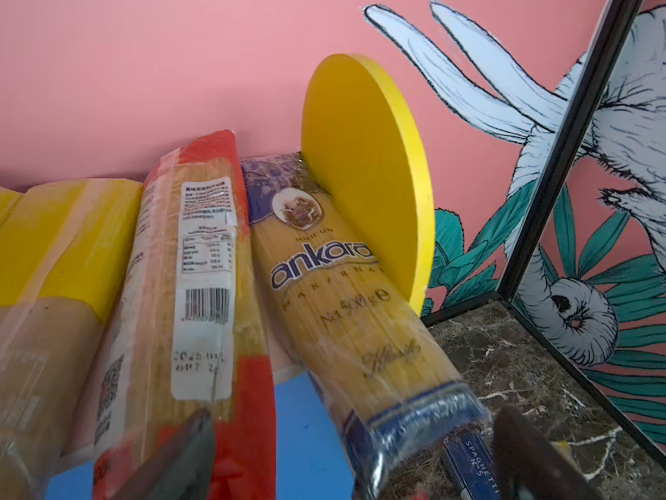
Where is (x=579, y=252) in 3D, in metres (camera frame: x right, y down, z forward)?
(0.492, 0.003, 0.702)

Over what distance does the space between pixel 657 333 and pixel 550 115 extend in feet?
1.293

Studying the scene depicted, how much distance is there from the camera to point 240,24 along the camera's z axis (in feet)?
1.210

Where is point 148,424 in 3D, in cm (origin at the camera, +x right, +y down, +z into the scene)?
(-7.4, 6.5, 15.8)

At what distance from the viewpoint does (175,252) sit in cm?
22.7

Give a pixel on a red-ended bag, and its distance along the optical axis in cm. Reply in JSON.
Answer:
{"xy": [202, 298], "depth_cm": 20.5}

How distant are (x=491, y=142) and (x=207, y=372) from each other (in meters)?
0.588

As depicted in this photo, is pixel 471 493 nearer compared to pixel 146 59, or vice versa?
pixel 146 59

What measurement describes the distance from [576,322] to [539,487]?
32.28 inches

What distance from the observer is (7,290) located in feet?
0.681

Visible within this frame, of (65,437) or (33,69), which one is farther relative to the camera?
(33,69)

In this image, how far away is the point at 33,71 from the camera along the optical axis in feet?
1.079

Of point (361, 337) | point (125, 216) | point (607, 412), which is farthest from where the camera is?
point (607, 412)

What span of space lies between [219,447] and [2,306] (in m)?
0.137

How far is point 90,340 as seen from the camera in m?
0.210

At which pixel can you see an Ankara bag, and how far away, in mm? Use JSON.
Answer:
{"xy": [348, 314], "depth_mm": 204}

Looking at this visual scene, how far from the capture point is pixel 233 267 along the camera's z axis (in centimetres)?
22.6

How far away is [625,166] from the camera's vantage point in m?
0.585

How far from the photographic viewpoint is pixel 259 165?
32.1 centimetres
